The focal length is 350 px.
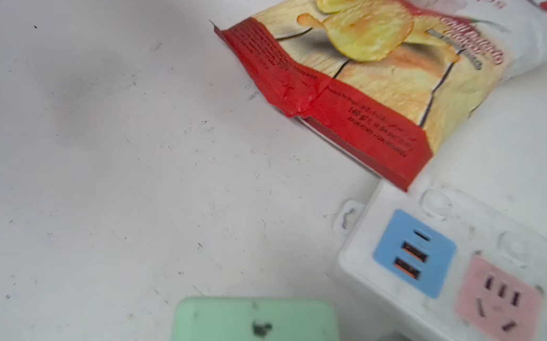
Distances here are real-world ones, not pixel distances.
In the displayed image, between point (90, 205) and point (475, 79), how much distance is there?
0.817 feet

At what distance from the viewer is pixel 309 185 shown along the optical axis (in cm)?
23.9

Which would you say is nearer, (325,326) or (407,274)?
(325,326)

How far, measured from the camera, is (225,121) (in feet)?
0.862

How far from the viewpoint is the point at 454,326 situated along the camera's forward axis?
16.8 centimetres

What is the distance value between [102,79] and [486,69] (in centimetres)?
27.2

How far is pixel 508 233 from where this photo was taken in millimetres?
193

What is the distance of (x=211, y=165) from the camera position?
0.241 m

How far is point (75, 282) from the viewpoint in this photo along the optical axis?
0.636 feet

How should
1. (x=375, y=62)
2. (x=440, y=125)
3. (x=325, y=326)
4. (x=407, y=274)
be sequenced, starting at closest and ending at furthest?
(x=325, y=326) → (x=407, y=274) → (x=440, y=125) → (x=375, y=62)

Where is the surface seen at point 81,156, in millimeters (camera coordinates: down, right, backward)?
(-9, -133, -238)

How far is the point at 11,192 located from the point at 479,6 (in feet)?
1.111

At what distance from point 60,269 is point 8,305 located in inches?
1.17

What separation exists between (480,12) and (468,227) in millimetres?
148

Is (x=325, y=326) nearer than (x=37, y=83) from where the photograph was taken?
Yes

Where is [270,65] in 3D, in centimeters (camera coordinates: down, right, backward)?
(-7.2, -0.3, -26.1)

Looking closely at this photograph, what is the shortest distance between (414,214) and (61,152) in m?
0.230

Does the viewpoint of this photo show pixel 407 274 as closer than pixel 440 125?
Yes

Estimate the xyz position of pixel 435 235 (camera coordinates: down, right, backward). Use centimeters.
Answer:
(3.2, 8.5, -19.2)

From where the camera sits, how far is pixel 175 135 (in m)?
0.252

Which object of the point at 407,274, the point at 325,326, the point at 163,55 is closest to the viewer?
the point at 325,326

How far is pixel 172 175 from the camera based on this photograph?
234mm

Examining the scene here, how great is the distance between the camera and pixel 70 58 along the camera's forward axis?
28.9 centimetres
